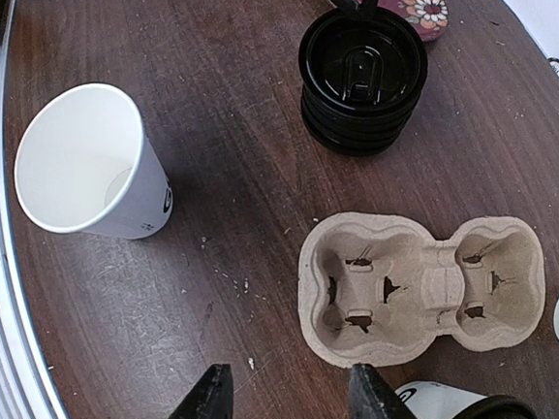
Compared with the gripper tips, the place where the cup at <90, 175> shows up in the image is higher.
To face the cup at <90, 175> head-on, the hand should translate 15.1 cm left and 2.1 cm up.
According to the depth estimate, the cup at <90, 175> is 21.9 cm from the camera.
